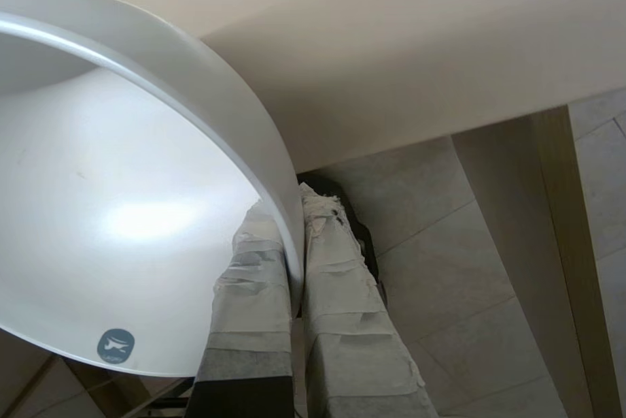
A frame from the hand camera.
| the small grey-blue round sticker near x=116, y=342 - width | 0.5 inches. |
